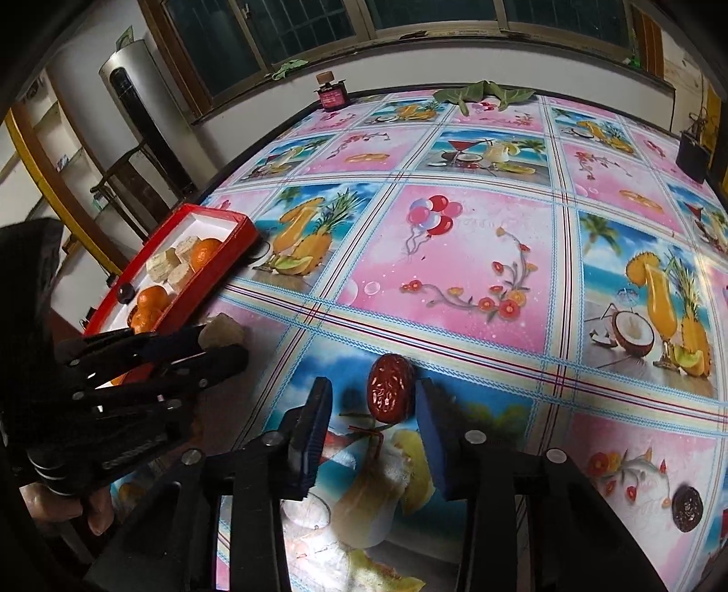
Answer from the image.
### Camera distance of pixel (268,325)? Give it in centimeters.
17.7 cm.

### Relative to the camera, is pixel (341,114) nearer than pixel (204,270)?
No.

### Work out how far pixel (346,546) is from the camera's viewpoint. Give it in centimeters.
9.4 cm.

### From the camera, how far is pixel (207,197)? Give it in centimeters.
37.6 cm.

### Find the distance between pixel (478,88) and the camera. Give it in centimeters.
31.7 cm.

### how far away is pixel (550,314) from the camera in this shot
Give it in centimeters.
12.9 cm.

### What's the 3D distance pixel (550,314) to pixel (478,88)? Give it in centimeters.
41.6 cm.

